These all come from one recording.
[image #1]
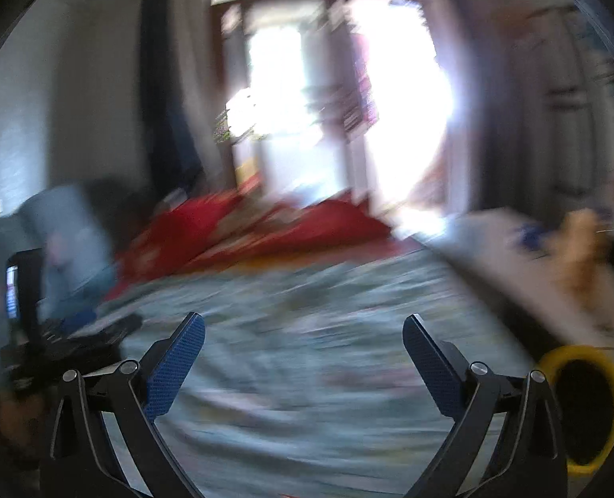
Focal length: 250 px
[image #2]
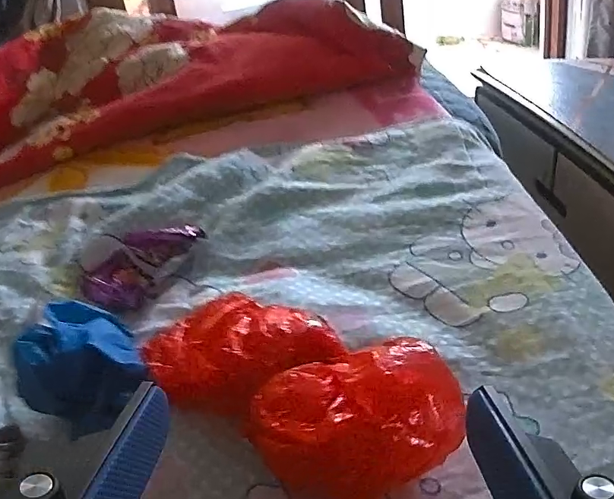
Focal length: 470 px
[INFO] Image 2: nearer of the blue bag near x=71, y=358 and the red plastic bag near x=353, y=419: The red plastic bag
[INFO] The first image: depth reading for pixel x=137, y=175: 114.2 cm
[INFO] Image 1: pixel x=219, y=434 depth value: 18.6 cm
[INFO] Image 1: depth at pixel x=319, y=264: 49.5 cm
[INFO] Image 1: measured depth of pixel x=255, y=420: 20.5 cm
